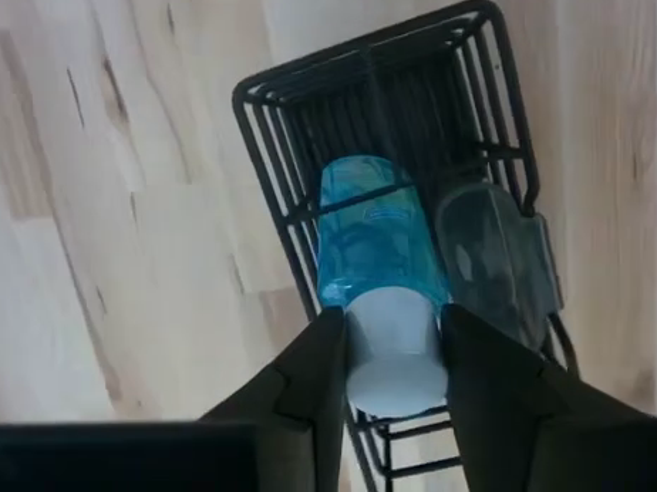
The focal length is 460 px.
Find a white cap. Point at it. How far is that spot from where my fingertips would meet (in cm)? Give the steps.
Where the fingertips would meet: at (396, 321), depth ≈ 11.0 cm
White cap: at (397, 373), depth ≈ 9.3 cm
Forward = object depth - fingertip depth = 9.3 - 11.0 = -1.7 cm
Right of the fingertips ≈ -0.1 cm
Down from the fingertips ≈ 0.8 cm
Straight-line distance = sqrt(forward^2 + right^2 + down^2) = sqrt((-1.7)^2 + (-0.1)^2 + 0.8^2) = 1.9 cm
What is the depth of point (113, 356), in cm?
25.9
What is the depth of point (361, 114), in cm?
20.5
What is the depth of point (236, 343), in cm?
25.3
